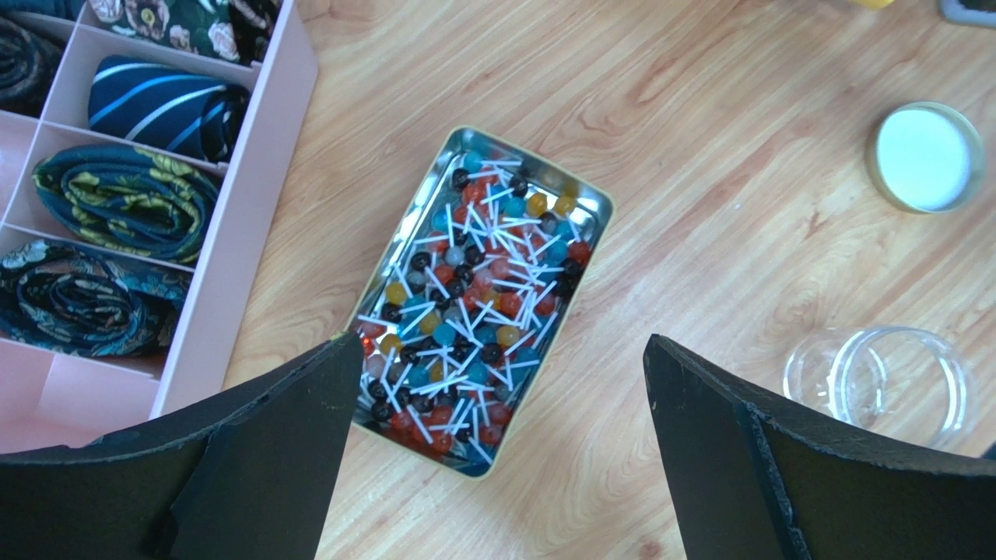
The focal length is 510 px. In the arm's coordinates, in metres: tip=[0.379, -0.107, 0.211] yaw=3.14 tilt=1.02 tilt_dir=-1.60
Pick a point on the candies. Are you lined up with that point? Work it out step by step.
Candies: at (486, 292)
Going straight down, the gripper lands at: (493, 353)
Gap right in the image ≈ -0.005 m
Gap up in the image ≈ 0.040 m
Image right, in the arm's axes = (cos(yaw), sin(yaw)) = (cos(3.14), sin(3.14)) = (-1.000, 0.002)
Image up, in the arm's axes = (-sin(yaw), cos(yaw)) = (-0.002, -1.000)
Move = gap right × image right + gap up × image up = -0.005 × (-1.000, 0.002) + 0.040 × (-0.002, -1.000) = (0.005, -0.040) m
Target = tip + move = (0.379, -0.107) + (0.005, -0.040) = (0.384, -0.147) m
Distance to move = √(0.005² + (-0.040)²) = 0.040 m
Lined up (within 0.02 m)? 0.040 ≥ 0.02, so no
